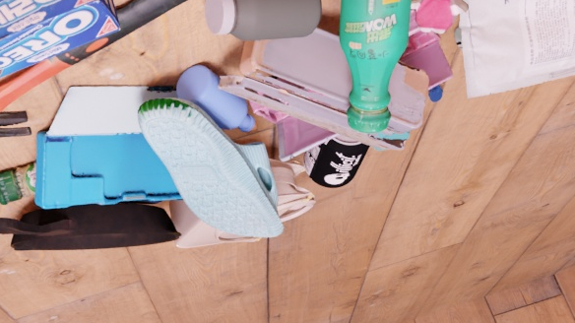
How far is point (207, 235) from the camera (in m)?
1.26
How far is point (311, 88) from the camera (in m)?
0.94
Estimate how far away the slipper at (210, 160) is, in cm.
107.4
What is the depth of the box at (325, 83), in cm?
108.2
